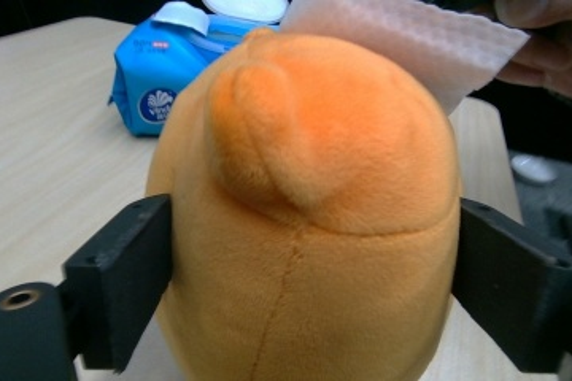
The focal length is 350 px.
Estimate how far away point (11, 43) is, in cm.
42.5
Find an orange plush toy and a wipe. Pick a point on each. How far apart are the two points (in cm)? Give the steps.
Orange plush toy: pixel (304, 165), depth ≈ 6.2 cm
Wipe: pixel (452, 46), depth ≈ 7.5 cm
Difference across the image ≈ 4.3 cm
Depth difference = 7.5 − 6.2 = 1.3 cm
Distance = √(difference across the image² + depth difference²) = √(4.3² + 1.3²) = 4.5 cm
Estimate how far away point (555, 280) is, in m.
0.062
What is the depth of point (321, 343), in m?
0.069
